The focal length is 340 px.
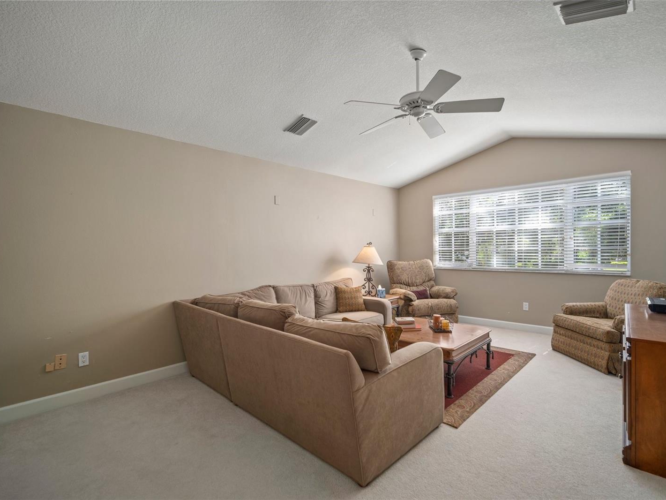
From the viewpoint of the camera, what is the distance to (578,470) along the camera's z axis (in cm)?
194

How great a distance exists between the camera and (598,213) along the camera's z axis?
14.7 feet

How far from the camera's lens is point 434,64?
110 inches

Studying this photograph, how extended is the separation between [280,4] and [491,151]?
4336 millimetres

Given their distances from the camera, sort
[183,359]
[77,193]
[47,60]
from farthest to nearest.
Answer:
[183,359] → [77,193] → [47,60]

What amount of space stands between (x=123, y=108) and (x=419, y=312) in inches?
169

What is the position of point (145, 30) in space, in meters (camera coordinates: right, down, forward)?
(-1.18, -1.39, 2.18)

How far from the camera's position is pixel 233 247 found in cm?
410

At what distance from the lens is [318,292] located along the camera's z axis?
4.62m

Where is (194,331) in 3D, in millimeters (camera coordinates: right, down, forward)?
(-1298, 769, 3240)

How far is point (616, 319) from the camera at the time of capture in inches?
130

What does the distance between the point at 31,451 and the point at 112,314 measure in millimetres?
1175

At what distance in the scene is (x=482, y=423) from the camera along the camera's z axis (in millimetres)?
2486

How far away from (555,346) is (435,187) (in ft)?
10.4

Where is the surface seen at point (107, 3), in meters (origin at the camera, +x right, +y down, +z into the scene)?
(-1.28, -1.41, 1.97)

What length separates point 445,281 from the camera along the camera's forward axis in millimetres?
5956

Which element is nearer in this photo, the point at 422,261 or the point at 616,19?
the point at 616,19

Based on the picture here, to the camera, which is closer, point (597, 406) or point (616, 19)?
point (616, 19)

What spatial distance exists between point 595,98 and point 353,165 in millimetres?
2876

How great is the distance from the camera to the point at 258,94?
9.87ft

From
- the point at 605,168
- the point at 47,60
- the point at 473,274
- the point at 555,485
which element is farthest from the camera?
the point at 473,274

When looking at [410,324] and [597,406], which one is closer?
[597,406]

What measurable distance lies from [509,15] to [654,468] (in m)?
2.84
